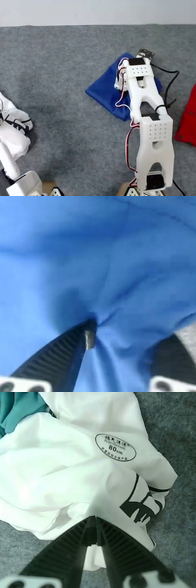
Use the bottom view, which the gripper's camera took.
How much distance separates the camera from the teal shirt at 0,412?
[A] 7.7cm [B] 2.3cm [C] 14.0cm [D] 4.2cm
C
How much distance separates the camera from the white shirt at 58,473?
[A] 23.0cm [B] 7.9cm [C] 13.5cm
C
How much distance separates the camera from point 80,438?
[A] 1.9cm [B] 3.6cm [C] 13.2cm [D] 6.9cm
C
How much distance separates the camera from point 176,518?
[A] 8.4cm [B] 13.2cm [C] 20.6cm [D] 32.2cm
C
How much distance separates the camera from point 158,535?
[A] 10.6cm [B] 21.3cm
B
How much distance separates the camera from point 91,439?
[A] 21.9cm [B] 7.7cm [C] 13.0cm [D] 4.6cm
C
